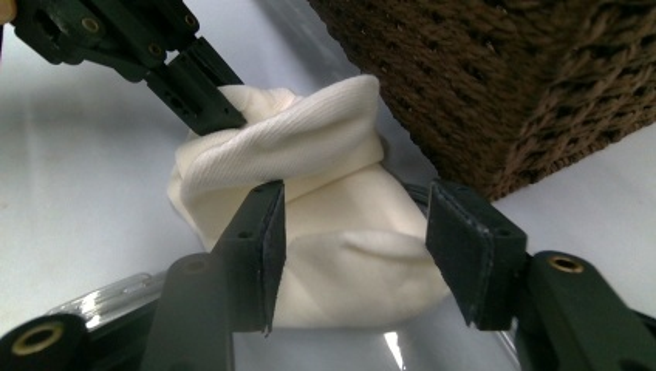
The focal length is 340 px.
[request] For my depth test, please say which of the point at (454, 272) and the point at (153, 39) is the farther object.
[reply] point at (153, 39)
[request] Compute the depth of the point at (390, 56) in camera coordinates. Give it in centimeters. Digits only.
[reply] 15.5
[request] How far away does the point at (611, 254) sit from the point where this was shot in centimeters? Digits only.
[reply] 13.1
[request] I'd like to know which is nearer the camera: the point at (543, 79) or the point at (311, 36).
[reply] point at (543, 79)
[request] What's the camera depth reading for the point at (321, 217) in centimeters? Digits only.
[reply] 11.6
